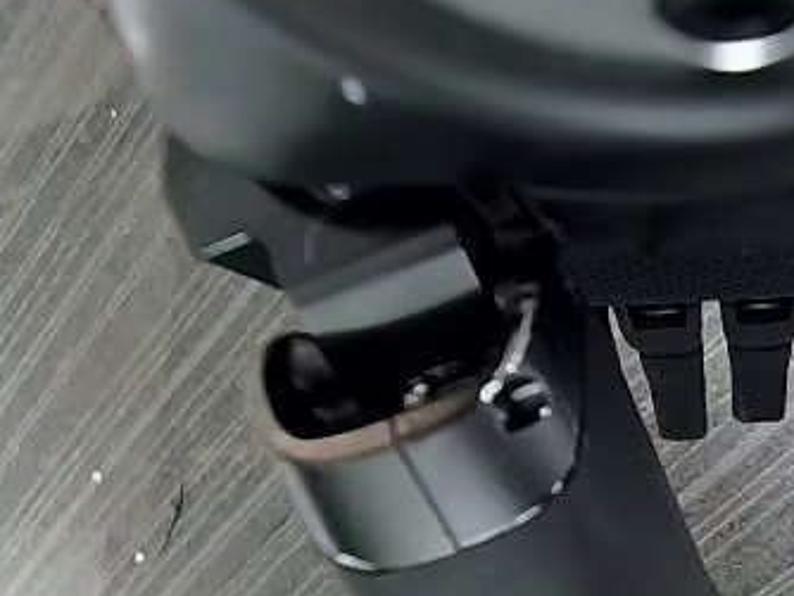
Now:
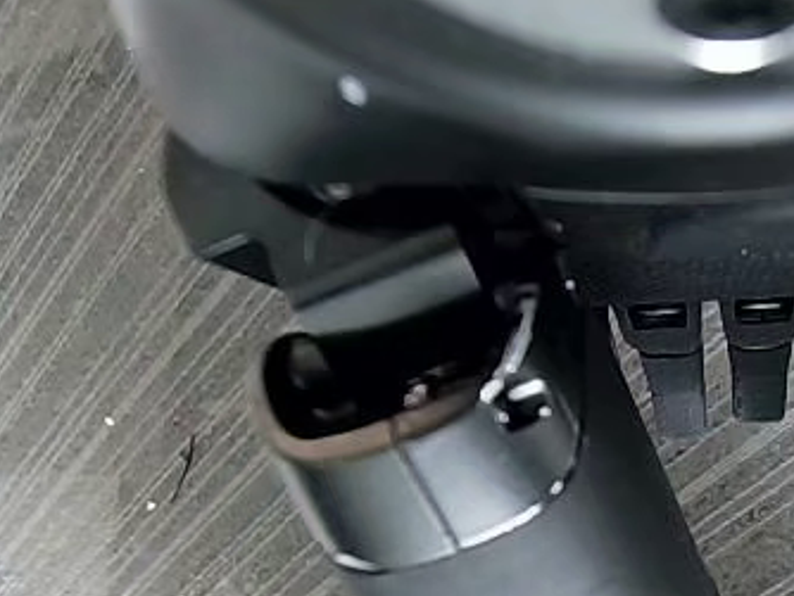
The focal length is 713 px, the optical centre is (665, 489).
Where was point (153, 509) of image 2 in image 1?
[142, 561]
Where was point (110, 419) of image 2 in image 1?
[97, 473]
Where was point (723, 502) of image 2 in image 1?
[706, 515]
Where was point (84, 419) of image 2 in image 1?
[70, 476]
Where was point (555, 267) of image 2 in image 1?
on the gripper
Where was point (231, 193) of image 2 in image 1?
on the gripper
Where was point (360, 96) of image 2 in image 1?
on the gripper
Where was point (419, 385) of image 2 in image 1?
on the gripper
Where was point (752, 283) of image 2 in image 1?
on the gripper
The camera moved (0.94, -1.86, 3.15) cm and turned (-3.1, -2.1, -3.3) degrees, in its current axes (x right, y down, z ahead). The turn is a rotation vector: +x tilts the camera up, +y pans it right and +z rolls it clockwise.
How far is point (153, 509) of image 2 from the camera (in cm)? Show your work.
Same point in image 1: (142, 561)
Lens distortion: small
With the camera's turn undone = (142, 561) rotated by (3.1, 2.1, 3.3) degrees = (180, 492)
Disparity in x = 180 - 153 = 27 px
Pixels from centre = 180 - 665 = -485 px
Depth = (focal length * move right - pixels from centre * move ahead) / disparity = (713 * 0.94 - (-485) * 3.15) / 27 = (670.22 - (-1527.75)) / 27 = 2197.97 / 27 = 81.4 cm
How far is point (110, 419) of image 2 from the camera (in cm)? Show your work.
Same point in image 1: (97, 473)
Lens distortion: small
With the camera's turn undone = (97, 473) rotated by (3.1, 2.1, 3.3) degrees = (139, 404)
Disparity in x = 139 - 110 = 29 px
Pixels from centre = 139 - 665 = -526 px
Depth = (focal length * move right - pixels from centre * move ahead) / disparity = (713 * 0.94 - (-526) * 3.15) / 29 = (670.22 - (-1656.9)) / 29 = 2327.12 / 29 = 80.2 cm
